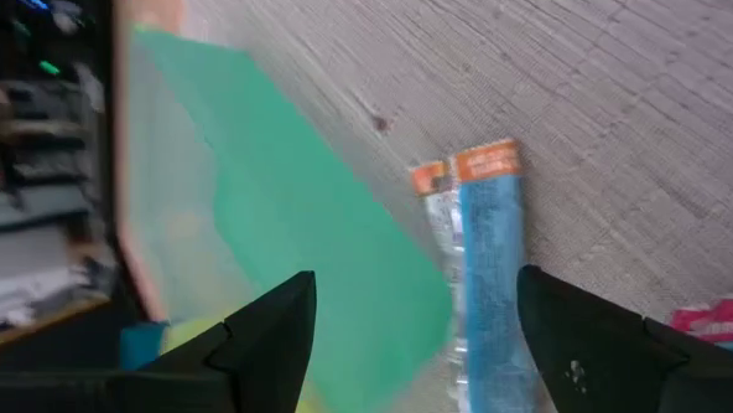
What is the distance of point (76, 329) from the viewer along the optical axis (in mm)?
2138

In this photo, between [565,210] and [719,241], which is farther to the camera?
[565,210]

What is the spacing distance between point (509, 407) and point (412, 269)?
0.236 ft

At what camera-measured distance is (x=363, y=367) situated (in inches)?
9.43

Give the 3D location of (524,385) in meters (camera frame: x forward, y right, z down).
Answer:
(0.145, 0.058, 0.066)

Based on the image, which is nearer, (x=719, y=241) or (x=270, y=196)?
(x=719, y=241)

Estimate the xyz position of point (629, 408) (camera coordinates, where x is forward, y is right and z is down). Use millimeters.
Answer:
(64, 43, 33)

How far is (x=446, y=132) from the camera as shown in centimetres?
16.5

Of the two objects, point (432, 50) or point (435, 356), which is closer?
point (432, 50)

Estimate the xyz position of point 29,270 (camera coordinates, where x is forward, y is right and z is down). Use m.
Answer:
(4.049, -3.379, 0.646)

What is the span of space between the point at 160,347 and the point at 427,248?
42.8 centimetres

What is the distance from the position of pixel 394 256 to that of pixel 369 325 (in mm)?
51

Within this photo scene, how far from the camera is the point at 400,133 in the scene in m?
0.184

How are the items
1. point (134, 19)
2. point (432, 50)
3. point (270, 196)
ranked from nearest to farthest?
point (432, 50) < point (270, 196) < point (134, 19)

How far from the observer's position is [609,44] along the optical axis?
0.117 metres

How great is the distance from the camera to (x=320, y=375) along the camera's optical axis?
11.07 inches

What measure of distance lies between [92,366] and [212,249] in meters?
2.194

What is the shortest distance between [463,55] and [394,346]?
0.149 m

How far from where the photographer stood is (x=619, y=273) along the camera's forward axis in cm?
12.5

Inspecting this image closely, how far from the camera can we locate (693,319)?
10.5cm

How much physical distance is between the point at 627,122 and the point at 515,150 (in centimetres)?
3.5

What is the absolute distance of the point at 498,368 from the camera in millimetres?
144

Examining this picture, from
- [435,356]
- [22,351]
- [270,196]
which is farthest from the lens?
[22,351]
